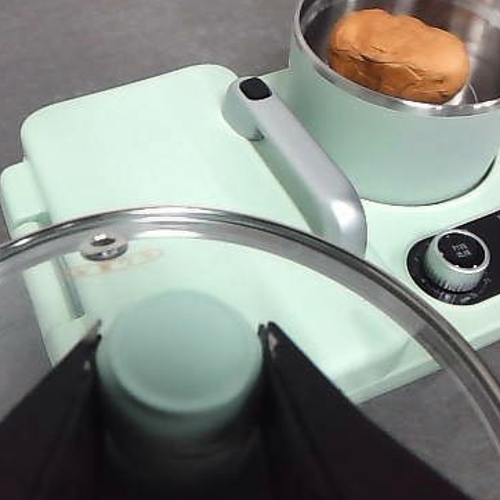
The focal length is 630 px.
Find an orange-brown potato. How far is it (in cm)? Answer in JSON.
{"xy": [398, 57], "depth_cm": 40.5}
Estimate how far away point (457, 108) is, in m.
0.36
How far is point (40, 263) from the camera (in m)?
0.18
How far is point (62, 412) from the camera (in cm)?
8.8
